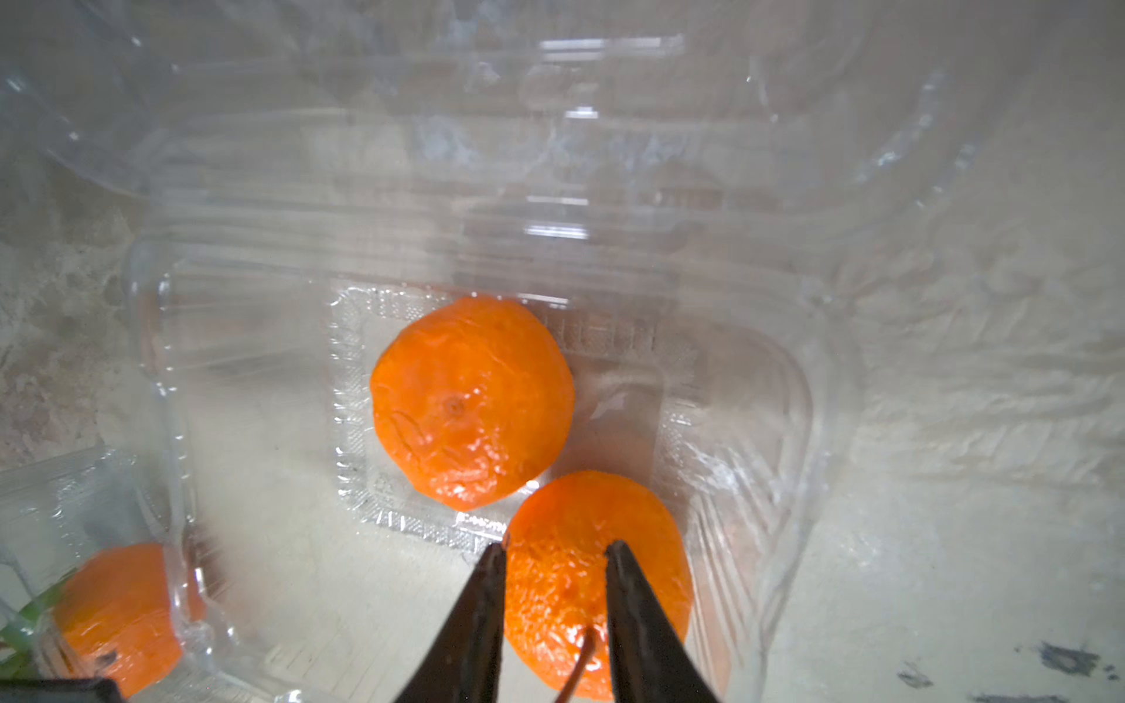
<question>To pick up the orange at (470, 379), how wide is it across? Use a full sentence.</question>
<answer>The real-world width of the orange at (470, 379) is close to 0.056 metres.</answer>
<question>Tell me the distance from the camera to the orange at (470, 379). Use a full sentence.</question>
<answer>In camera coordinates, the orange at (470, 379) has a depth of 0.105 metres.</answer>
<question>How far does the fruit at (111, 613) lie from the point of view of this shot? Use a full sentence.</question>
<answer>From where the picture was taken, the fruit at (111, 613) is about 0.177 metres away.</answer>
